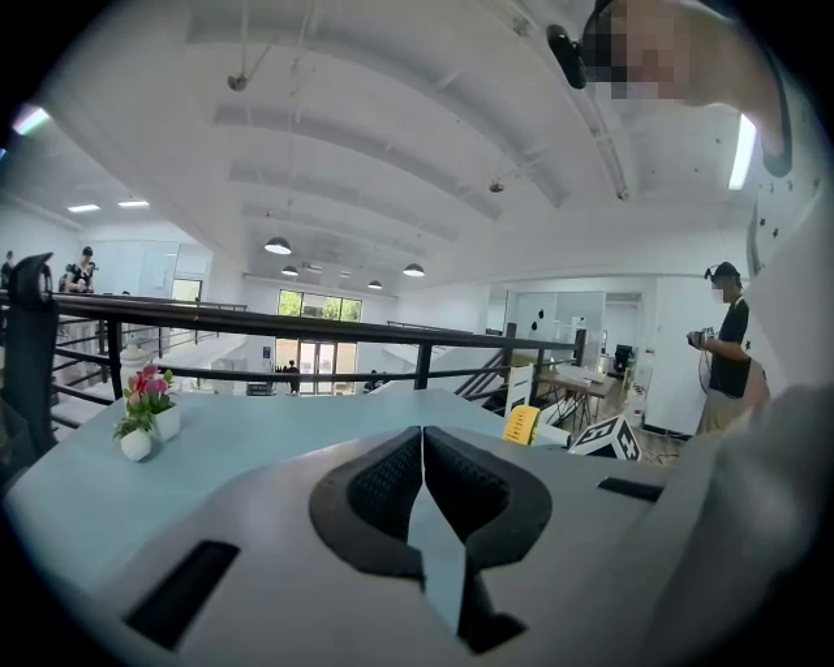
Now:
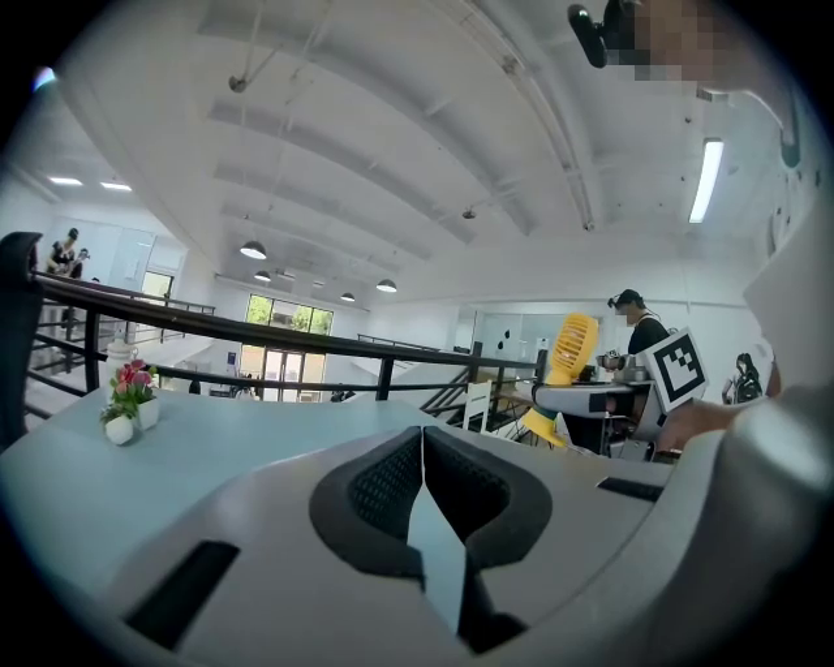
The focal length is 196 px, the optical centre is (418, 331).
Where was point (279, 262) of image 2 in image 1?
[305, 256]
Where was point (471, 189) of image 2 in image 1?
[496, 161]
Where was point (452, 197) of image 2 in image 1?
[477, 171]
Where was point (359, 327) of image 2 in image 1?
[388, 314]
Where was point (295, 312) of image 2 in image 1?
[324, 303]
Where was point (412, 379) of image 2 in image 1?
[444, 365]
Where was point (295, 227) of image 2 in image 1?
[316, 219]
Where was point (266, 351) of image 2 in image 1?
[299, 343]
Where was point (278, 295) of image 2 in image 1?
[306, 288]
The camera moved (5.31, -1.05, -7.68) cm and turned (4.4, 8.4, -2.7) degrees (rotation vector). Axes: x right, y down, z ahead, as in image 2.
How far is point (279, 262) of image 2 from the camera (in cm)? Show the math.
In image 1: (305, 256)
Lens distortion: too large to triangulate
Depth ≈ 555.1 cm
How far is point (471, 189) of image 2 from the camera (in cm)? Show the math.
In image 1: (496, 161)
Lens distortion: too large to triangulate
Depth ≈ 292.3 cm
